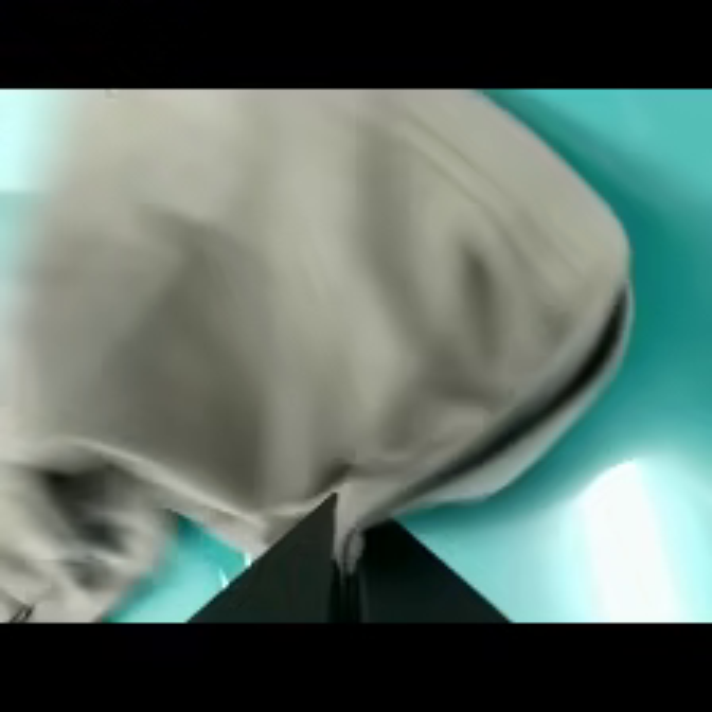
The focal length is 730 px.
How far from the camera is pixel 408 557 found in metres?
0.126

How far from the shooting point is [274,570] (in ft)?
0.402

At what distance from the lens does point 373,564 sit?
0.411 feet

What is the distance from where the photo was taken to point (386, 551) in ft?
0.423

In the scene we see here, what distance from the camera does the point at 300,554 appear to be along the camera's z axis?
12.9 centimetres

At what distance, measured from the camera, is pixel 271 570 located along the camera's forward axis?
0.122 m
